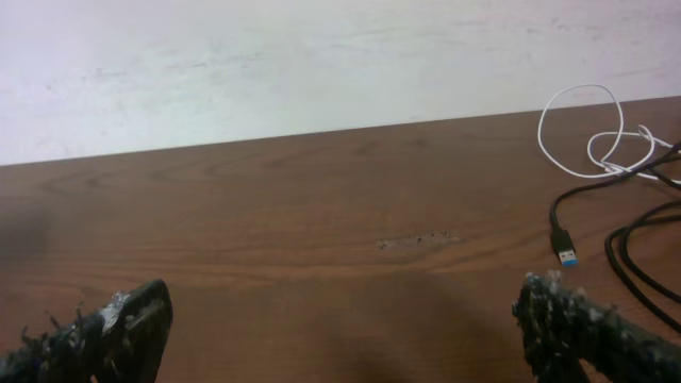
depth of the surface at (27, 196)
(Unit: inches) It's 22 in away.
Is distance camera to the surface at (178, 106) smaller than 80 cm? yes
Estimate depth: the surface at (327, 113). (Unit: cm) The depth is 60 cm.
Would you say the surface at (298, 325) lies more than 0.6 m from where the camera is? no
